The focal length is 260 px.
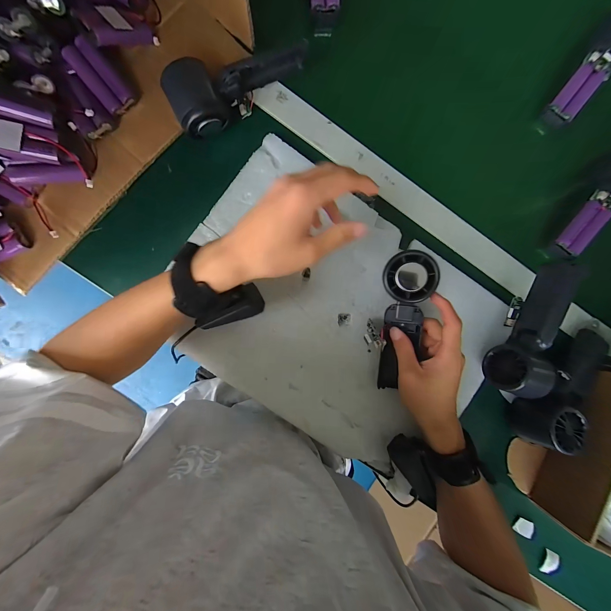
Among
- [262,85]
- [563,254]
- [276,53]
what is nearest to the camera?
[276,53]

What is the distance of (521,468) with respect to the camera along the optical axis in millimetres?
347

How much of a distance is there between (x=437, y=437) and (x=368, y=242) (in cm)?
23.4

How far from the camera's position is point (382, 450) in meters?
0.331

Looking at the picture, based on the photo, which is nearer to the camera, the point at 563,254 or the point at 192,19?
the point at 192,19

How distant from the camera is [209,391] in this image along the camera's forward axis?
42.7cm

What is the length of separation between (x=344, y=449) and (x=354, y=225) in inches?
10.46

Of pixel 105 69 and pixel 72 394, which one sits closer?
pixel 72 394

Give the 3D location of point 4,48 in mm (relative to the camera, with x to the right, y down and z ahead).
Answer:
(-300, -256, 261)

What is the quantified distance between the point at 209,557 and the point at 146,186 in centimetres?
36.7

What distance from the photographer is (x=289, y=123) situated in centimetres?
34.0

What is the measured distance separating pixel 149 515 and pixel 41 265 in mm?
314

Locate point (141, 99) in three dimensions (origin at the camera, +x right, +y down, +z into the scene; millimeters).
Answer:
(-196, -247, 313)

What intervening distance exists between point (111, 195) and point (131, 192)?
0.072ft

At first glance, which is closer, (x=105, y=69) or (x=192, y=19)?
(x=105, y=69)

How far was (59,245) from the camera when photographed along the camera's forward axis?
30.8 cm

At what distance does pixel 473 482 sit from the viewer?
0.274m

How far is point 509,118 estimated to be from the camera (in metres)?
0.366

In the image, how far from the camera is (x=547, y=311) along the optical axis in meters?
0.301

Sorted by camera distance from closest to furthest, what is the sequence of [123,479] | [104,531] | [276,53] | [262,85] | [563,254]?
[104,531] < [123,479] < [276,53] < [262,85] < [563,254]

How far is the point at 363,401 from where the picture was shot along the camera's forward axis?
0.326 m

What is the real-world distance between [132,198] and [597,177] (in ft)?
1.977

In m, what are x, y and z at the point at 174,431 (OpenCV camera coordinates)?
(-0.136, 0.130, 0.271)
